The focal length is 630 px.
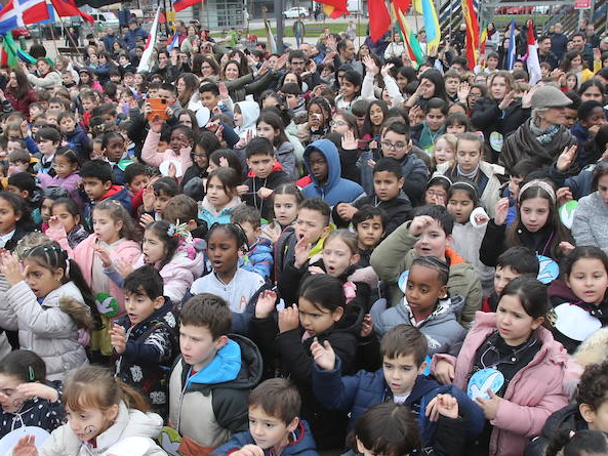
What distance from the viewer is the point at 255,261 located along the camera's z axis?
4524 mm

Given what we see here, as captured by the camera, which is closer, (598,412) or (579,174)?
(598,412)

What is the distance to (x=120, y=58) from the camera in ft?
65.0

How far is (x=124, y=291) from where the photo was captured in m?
4.14

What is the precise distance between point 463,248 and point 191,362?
7.97 ft

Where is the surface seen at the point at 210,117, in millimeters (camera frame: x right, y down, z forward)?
(-1289, -1487, 8651)

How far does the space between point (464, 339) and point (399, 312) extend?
1.40 feet

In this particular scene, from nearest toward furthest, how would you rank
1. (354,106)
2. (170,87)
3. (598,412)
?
(598,412), (354,106), (170,87)

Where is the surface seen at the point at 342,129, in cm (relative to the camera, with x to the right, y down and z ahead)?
(39, -100, 666)

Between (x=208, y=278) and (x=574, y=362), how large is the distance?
223 centimetres

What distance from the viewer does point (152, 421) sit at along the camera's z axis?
2.96 meters

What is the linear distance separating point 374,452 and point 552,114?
487 cm

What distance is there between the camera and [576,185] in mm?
5079

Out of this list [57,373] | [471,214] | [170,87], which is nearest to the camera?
[57,373]

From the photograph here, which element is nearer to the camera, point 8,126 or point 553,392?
point 553,392

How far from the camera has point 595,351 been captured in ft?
10.0

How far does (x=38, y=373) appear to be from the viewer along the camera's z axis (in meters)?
3.24

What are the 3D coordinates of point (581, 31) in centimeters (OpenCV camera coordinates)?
(746, -525, 1781)

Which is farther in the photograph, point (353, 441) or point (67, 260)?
point (67, 260)

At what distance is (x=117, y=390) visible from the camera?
2.82 metres

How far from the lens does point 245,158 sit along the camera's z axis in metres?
6.66

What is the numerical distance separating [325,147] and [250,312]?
2405mm

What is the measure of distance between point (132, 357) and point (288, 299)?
1244 mm
